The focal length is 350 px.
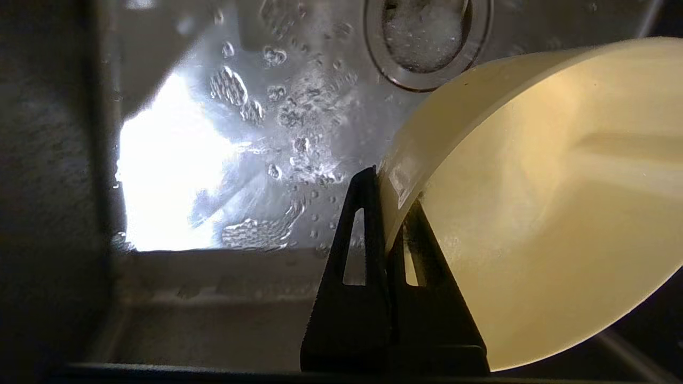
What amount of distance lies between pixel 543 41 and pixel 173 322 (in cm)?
43.3

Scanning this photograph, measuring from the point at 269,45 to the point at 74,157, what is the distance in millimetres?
152

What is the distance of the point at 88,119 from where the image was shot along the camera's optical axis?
0.729 ft

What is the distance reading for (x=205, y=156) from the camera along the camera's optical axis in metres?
0.281

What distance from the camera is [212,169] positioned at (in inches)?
11.26

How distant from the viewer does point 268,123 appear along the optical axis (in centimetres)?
28.8

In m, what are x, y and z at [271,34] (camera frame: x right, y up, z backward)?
(-0.053, 0.123, -0.262)

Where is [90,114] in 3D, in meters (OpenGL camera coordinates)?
(-0.164, 0.053, -0.225)

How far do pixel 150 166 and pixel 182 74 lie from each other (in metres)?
0.076

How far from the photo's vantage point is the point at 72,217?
21.3cm

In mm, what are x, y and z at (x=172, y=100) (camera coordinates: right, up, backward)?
(-126, 72, -258)

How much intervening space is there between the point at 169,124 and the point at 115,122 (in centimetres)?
3.5

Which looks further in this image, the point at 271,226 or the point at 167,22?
the point at 271,226

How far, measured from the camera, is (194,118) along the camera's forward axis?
26.8 cm

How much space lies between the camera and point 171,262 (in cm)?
30.3

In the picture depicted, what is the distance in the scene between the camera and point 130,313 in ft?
0.961

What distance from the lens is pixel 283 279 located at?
0.344 metres

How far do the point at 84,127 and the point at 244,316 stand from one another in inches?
7.81

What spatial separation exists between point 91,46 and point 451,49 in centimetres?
27.9

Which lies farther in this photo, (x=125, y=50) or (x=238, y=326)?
(x=238, y=326)

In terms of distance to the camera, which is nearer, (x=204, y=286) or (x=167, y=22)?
(x=167, y=22)
